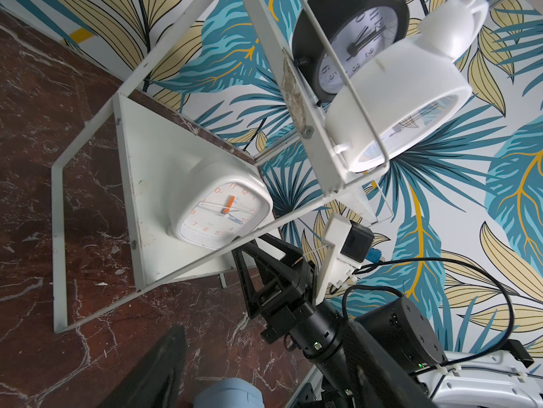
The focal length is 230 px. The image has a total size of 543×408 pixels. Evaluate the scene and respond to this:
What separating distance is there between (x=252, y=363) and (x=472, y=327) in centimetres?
60.5

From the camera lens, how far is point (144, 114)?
26.7 centimetres

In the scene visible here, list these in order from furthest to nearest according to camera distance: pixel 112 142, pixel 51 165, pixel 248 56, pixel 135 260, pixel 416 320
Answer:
1. pixel 248 56
2. pixel 112 142
3. pixel 51 165
4. pixel 416 320
5. pixel 135 260

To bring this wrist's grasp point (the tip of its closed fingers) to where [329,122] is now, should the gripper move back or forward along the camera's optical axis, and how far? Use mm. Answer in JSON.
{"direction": "forward", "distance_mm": 77}

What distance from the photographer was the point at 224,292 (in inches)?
19.38

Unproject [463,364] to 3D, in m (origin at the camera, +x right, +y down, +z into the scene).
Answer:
(0.257, 0.201, 0.314)

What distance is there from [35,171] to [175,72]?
38.7cm

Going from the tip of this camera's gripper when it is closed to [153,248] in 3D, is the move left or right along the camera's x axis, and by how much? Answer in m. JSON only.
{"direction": "left", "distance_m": 0.105}

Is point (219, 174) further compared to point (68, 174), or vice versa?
point (68, 174)

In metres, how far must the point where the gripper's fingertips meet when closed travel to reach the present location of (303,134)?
0.10

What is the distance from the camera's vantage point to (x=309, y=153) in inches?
5.23

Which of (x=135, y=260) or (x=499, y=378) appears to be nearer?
(x=135, y=260)

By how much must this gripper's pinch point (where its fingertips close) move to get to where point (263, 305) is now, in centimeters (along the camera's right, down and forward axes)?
(-0.5, 4.9, 14.3)

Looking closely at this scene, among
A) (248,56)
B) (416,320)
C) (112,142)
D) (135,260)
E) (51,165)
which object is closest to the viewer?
(135,260)

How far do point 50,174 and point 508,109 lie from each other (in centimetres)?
104.7

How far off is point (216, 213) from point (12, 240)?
0.773ft

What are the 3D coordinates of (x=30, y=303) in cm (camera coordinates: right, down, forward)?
(-26.0, 10.0, 23.7)

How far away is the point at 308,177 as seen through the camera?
91.7cm

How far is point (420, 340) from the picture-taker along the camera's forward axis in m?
0.22

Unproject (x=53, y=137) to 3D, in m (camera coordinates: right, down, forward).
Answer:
(-0.321, -0.092, 0.325)

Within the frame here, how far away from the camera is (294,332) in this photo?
0.25 m

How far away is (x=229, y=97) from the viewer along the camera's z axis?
0.69 m

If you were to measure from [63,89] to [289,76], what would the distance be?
433 millimetres

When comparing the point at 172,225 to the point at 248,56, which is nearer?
the point at 172,225

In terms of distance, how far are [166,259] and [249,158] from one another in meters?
0.78

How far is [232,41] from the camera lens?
55.1 cm

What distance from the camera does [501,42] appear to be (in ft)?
2.25
